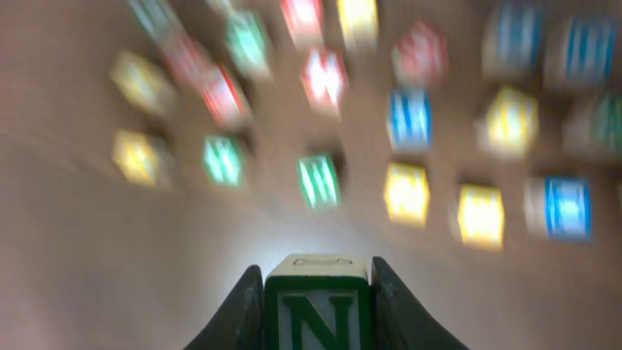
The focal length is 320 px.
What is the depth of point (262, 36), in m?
0.29
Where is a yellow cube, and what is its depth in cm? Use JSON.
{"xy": [480, 208], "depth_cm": 25.4}
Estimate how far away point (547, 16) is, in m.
0.28
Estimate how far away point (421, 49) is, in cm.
26.2
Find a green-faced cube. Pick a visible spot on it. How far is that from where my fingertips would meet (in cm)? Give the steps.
Where the fingertips would meet: at (307, 289), depth ≈ 9.5 cm
Green-faced cube: at (318, 179), depth ≈ 27.1 cm
Ahead = object depth - fingertip depth = 27.1 - 9.5 = 17.6 cm
Right of the fingertips ≈ 0.9 cm
Down from the fingertips ≈ -3.0 cm
Distance = sqrt(ahead^2 + right^2 + down^2) = sqrt(17.6^2 + 0.9^2 + (-3.0)^2) = 17.9 cm
